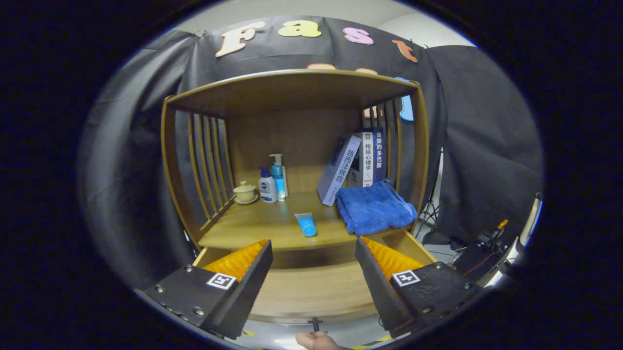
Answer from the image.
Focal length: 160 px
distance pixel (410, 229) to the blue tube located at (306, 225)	26.0 cm
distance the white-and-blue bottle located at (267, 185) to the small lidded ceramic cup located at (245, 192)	8.5 cm
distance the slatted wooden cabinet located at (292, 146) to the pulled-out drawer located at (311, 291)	55.0 cm
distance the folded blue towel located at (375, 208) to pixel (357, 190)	10.2 cm
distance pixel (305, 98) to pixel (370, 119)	24.3 cm
